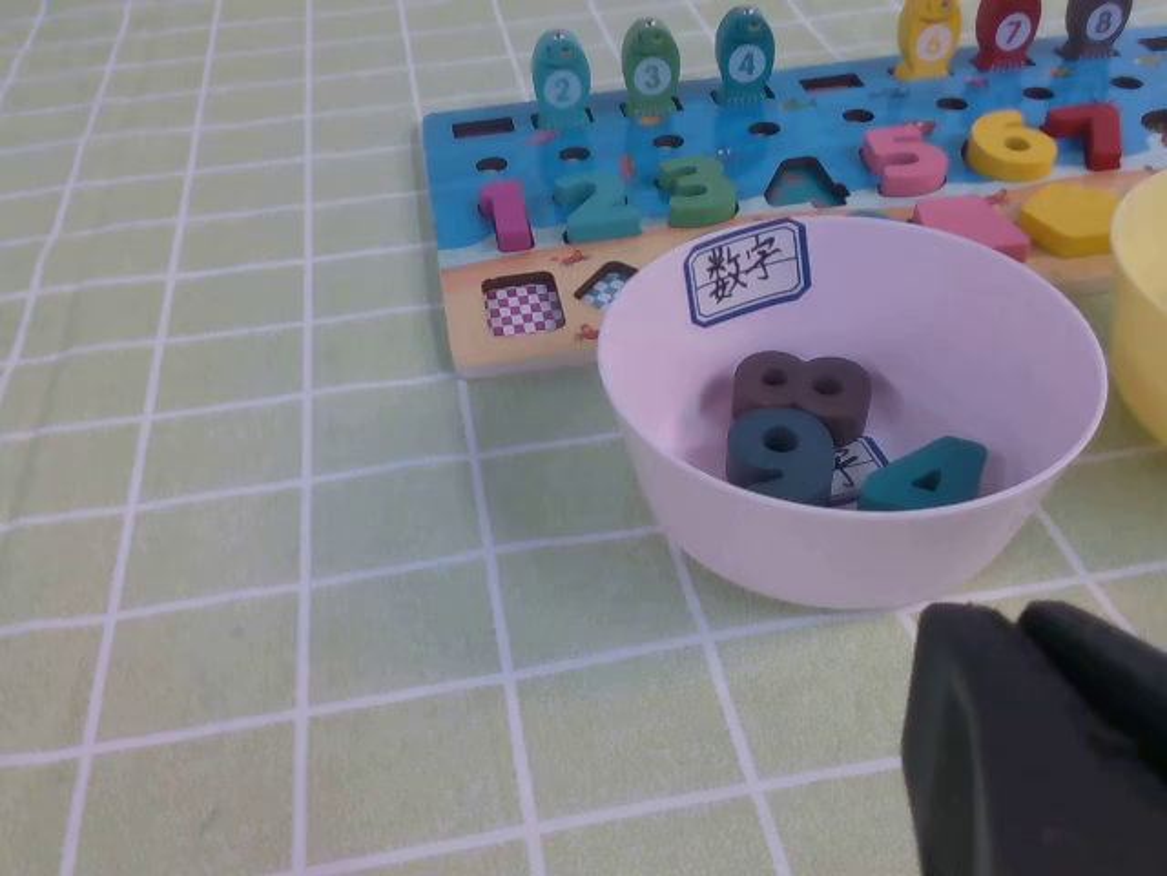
> Would a ruler show the lilac bowl as wider than 20 cm?
no
> Looking at this photo, what's the depth of the lilac bowl?
~24.3 cm
